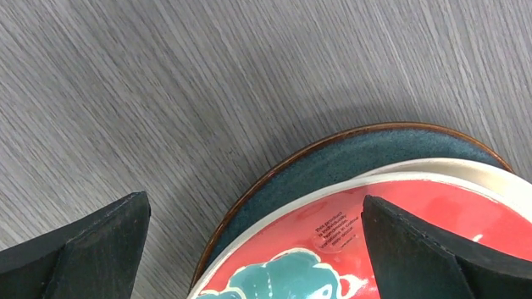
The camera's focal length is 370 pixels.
Does the hand's line of travel pass the dark teal plate at pixel (364, 148) at a distance of 1.3 inches or less? True or false?
Answer:
false
If the end effector travels 2.5 inches straight along where it's pointed, does it stop short of the dark teal plate at pixel (364, 148)? True or false?
Answer:
false
